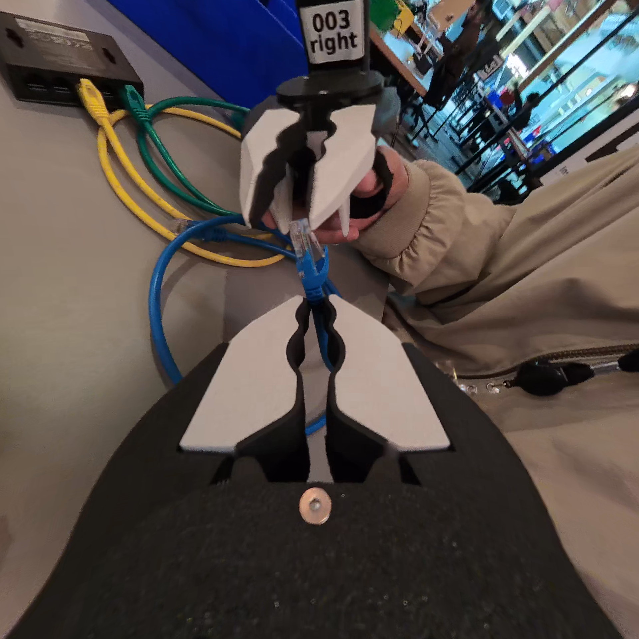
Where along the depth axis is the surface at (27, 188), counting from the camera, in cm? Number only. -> 17.0
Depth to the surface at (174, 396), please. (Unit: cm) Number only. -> 7.5
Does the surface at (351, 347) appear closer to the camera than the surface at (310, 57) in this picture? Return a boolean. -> True
